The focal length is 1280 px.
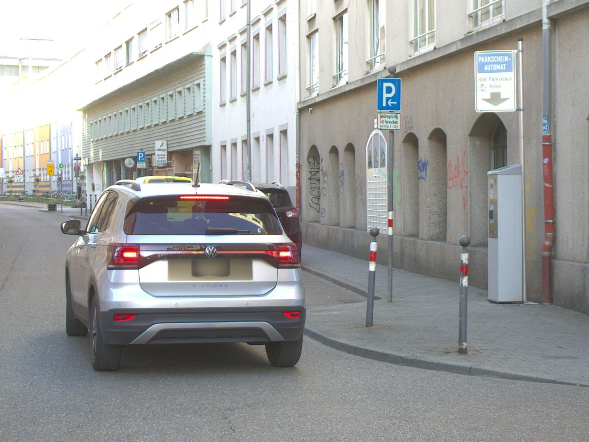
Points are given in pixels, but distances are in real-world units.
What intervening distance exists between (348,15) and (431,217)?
854 centimetres

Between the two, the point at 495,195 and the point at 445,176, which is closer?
the point at 495,195

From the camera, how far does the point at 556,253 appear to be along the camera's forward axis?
604 inches

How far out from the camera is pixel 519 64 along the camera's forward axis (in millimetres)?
15736

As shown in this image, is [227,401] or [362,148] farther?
[362,148]

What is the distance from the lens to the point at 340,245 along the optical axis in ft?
96.2

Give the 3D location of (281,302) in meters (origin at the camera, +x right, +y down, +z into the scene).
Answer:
(-0.10, 0.63, 10.05)

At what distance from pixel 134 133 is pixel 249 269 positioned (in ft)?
190

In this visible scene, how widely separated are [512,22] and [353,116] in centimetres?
1178

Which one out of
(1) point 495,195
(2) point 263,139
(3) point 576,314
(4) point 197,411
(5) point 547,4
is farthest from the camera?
(2) point 263,139

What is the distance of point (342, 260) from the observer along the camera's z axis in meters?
24.8

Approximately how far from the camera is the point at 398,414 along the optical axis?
333 inches

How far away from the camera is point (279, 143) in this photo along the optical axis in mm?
37865

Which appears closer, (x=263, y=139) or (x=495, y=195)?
(x=495, y=195)

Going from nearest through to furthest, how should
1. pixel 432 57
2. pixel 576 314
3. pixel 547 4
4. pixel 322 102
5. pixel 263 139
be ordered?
pixel 576 314 → pixel 547 4 → pixel 432 57 → pixel 322 102 → pixel 263 139

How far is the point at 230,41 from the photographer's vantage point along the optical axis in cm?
4699

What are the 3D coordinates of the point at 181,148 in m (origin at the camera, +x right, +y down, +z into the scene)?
(-4.95, -3.13, 55.93)

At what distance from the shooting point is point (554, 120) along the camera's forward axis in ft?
51.0

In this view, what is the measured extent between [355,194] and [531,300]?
41.0 ft

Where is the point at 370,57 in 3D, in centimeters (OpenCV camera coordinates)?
(153, -328, 2596)

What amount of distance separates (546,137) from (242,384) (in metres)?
7.64

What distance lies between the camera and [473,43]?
61.1 ft

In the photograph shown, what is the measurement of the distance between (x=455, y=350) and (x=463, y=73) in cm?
860
